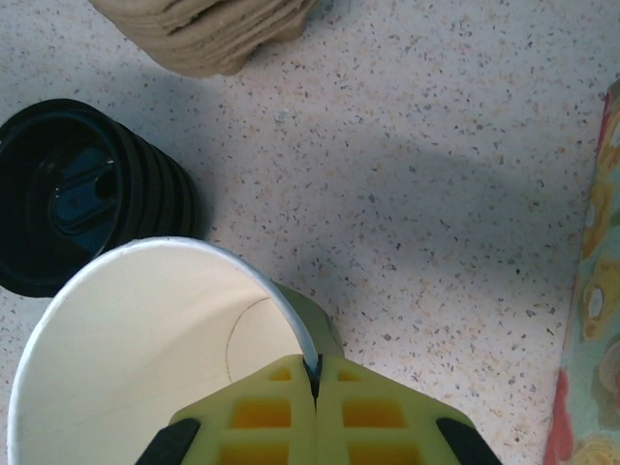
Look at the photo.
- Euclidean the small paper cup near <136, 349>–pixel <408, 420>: 10.5 centimeters
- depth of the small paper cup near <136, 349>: 13.3 centimeters
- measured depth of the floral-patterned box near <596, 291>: 15.9 centimeters
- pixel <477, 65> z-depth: 20.1 centimeters
